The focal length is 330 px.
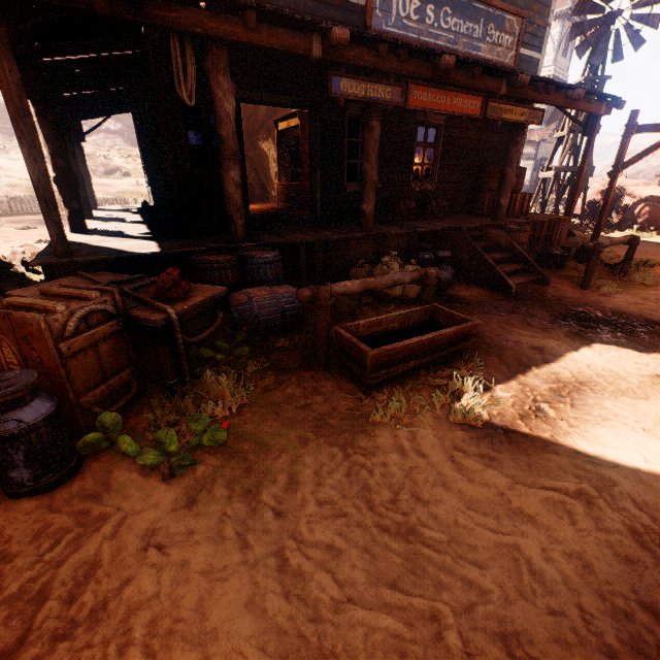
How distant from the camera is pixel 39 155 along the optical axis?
3.74 metres

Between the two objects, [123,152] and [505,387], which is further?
[123,152]

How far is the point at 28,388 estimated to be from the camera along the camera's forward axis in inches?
80.4

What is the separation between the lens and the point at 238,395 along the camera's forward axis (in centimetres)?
309

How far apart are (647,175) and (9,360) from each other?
7719cm

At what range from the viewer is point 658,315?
17.2 ft

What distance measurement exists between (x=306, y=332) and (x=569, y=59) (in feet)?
124

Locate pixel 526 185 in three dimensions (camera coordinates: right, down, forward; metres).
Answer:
(17.30, -12.76, 29.06)

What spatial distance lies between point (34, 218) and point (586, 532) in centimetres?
2373

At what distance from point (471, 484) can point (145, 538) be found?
2.11 m

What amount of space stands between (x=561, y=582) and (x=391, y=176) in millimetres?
8193

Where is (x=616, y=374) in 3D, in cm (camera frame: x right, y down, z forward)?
(314, 49, 362)

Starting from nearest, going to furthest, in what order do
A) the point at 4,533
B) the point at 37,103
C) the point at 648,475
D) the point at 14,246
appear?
the point at 4,533
the point at 648,475
the point at 37,103
the point at 14,246

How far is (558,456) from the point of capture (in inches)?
99.4

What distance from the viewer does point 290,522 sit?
205 centimetres

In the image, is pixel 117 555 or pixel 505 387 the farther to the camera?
pixel 505 387

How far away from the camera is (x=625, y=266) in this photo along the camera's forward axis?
6.96 meters

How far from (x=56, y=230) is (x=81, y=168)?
744cm

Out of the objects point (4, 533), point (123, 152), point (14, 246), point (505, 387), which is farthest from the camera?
point (123, 152)

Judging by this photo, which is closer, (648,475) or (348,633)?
(348,633)

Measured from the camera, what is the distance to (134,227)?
6559 mm

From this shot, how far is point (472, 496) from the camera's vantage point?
222cm

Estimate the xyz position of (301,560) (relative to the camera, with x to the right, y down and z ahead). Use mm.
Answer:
(-156, 1271, 1819)
